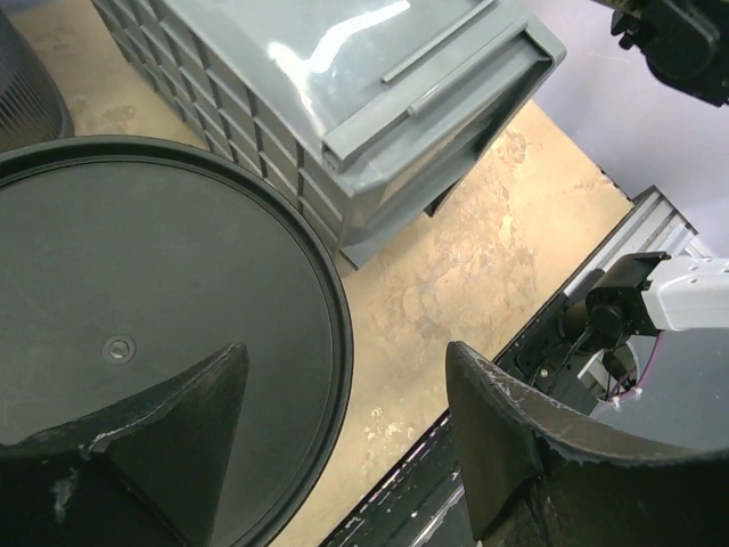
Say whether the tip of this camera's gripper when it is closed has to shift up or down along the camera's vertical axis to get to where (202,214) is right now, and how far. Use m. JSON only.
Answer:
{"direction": "up", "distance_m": 0.061}

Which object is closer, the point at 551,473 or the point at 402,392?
the point at 551,473

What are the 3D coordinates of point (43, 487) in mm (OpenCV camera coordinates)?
(-40, 26, 54)

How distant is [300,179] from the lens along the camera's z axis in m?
0.31

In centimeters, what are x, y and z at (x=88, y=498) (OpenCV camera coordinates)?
(-4.0, 3.2, 6.3)

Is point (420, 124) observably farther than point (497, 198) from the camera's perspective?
No

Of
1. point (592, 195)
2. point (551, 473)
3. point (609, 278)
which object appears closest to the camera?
point (551, 473)

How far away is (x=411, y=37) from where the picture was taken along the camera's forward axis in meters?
0.26

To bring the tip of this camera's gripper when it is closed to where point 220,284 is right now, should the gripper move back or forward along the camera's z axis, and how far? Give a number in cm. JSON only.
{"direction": "forward", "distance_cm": 9.5}

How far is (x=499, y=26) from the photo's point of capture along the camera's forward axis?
0.869ft

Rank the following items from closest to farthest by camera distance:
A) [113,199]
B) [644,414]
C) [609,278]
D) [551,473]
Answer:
[551,473] < [113,199] < [609,278] < [644,414]

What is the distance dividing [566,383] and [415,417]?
0.652 feet

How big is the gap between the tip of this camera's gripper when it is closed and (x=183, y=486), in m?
0.07

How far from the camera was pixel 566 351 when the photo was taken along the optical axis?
0.56 meters

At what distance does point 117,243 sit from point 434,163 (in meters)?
0.23

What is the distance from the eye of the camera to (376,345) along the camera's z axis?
1.672 feet

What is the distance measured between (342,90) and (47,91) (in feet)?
1.32

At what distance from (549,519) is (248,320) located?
0.653 ft

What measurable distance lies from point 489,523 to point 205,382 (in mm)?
73

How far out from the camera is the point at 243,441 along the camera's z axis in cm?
22.0

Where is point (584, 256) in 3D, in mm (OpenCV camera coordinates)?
(306, -29, 627)

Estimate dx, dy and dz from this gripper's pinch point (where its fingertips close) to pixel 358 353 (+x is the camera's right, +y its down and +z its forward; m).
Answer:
(-0.005, 0.061, 0.354)

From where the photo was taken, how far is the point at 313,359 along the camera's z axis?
0.787 feet

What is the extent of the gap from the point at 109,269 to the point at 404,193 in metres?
0.22

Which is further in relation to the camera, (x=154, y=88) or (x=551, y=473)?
(x=154, y=88)

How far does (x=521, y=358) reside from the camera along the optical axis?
539mm

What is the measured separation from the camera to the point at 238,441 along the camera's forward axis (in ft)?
0.72
